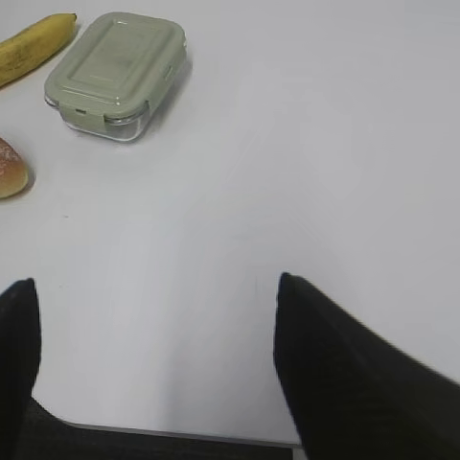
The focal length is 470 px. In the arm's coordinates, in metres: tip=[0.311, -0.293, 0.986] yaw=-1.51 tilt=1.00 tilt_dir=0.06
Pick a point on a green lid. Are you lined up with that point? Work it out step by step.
Green lid: at (124, 62)
Going straight down, the gripper lands at: (150, 438)
Error right in the image ≈ -0.022 m
Error up in the image ≈ 0.310 m
Image right, in the arm's axes = (cos(yaw), sin(yaw)) = (cos(-1.51), sin(-1.51)) = (0.061, -0.998)
Image up, in the arm's axes = (-sin(yaw), cos(yaw)) = (0.998, 0.061)
Move = error right · image right + error up · image up = -0.022 · (0.061, -0.998) + 0.310 · (0.998, 0.061) = (0.308, 0.041) m
Target = tip + move = (0.311, -0.293) + (0.308, 0.041) = (0.619, -0.252) m
Length of the move = √(0.308² + 0.041²) = 0.311 m
Lined up (within 0.02 m)? 0.311 ≥ 0.02, so no
